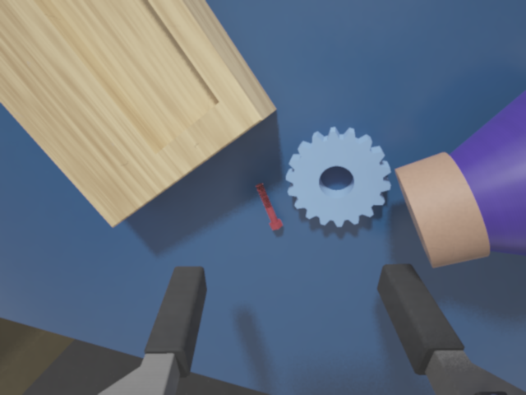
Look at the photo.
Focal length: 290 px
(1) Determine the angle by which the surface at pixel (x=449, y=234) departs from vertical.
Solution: 84°
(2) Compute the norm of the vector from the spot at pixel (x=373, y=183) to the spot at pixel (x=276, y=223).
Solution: 1.6 inches
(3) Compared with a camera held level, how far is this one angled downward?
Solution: 62°
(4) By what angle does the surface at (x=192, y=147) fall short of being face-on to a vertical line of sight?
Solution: 0°
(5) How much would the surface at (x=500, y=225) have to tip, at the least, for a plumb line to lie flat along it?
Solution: 66°
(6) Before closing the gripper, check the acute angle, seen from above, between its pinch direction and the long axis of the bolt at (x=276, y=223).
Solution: 68°
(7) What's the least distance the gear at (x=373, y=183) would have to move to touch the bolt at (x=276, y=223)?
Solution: 0.4 inches
